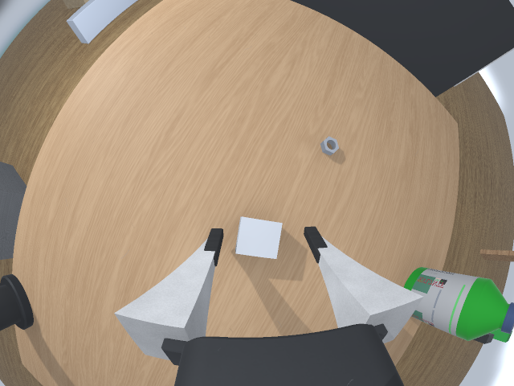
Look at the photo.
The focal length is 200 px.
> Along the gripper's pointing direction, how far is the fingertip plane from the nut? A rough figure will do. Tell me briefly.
About 6 cm.
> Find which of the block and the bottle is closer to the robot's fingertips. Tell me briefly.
the block
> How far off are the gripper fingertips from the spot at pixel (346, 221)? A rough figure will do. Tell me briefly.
Something like 9 cm.
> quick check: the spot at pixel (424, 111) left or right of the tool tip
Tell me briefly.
Right, that's it.
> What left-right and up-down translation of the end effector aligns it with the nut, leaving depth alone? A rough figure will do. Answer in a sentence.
It needs 7 cm right and 7 cm up.
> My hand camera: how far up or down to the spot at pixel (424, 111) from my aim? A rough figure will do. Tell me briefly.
Should be 14 cm up.
